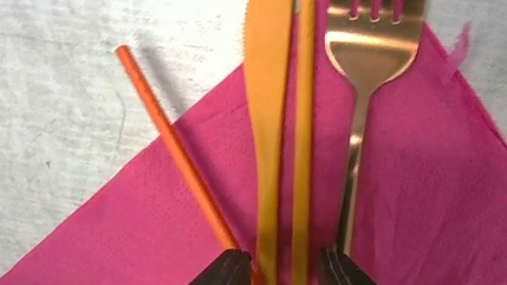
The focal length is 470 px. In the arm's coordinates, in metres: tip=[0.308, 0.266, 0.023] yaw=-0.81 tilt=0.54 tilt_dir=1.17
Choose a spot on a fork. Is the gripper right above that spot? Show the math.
Fork: at (372, 44)
Going straight down, the gripper lands at: (284, 237)
Error right in the image ≈ 0.025 m
Error up in the image ≈ 0.064 m
Image right, in the arm's axes = (cos(yaw), sin(yaw)) = (cos(-0.81), sin(-0.81)) = (0.689, -0.724)
Image up, in the arm's axes = (-sin(yaw), cos(yaw)) = (0.724, 0.689)
Move = error right · image right + error up · image up = 0.025 · (0.689, -0.724) + 0.064 · (0.724, 0.689) = (0.064, 0.026) m
Goal = tip + move = (0.308, 0.266) + (0.064, 0.026) = (0.372, 0.292) m
Distance to move = √(0.064² + 0.026²) = 0.069 m
Lined up (within 0.02 m)? 0.069 ≥ 0.02, so no
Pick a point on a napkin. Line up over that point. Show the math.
Napkin: at (459, 235)
Going straight down, the gripper lands at: (284, 237)
Error right in the image ≈ 0.057 m
Error up in the image ≈ 0.006 m
Image right, in the arm's axes = (cos(yaw), sin(yaw)) = (cos(-0.81), sin(-0.81)) = (0.689, -0.724)
Image up, in the arm's axes = (-sin(yaw), cos(yaw)) = (0.724, 0.689)
Move = error right · image right + error up · image up = 0.057 · (0.689, -0.724) + 0.006 · (0.724, 0.689) = (0.044, -0.037) m
Goal = tip + move = (0.308, 0.266) + (0.044, -0.037) = (0.352, 0.229) m
Distance to move = √(0.044² + (-0.037)²) = 0.057 m
Already lined up (within 0.02 m)? 0.057 ≥ 0.02, so no
